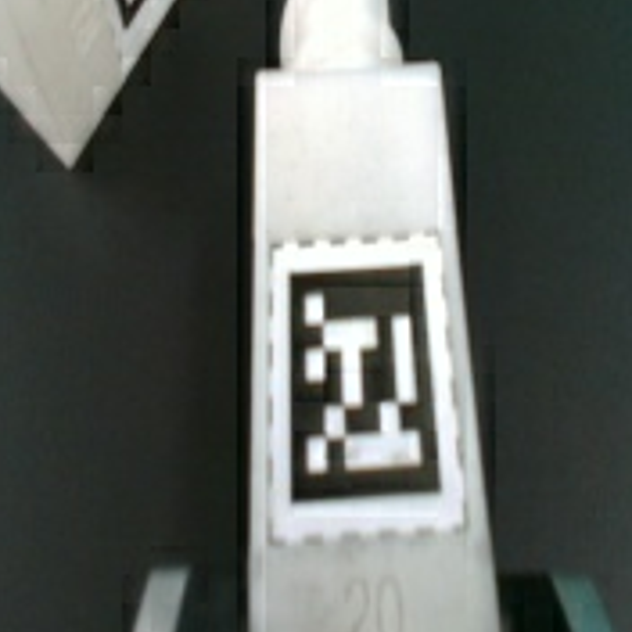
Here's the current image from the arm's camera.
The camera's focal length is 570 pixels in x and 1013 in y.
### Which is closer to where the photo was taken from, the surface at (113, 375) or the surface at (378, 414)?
The surface at (378, 414)

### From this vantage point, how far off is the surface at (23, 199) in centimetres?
Approx. 12.7 cm

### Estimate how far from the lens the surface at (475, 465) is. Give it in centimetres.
Approx. 7.4 cm

